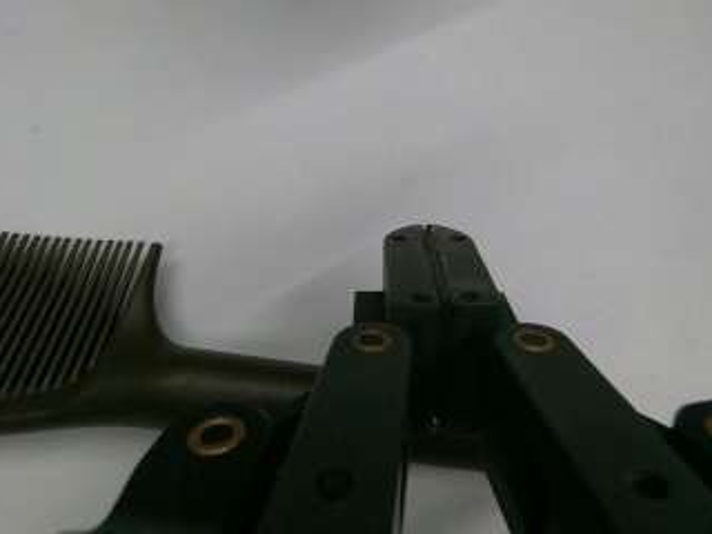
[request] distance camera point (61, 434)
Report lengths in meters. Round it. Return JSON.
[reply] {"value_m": 0.12}
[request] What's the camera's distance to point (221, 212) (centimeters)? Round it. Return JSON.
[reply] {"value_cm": 14}
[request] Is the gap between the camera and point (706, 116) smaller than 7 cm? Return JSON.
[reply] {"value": false}
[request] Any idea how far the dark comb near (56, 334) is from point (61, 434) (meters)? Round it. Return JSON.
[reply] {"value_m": 0.02}
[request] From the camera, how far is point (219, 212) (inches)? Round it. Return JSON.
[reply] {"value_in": 6}
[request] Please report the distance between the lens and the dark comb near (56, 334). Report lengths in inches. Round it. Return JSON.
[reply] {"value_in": 5}
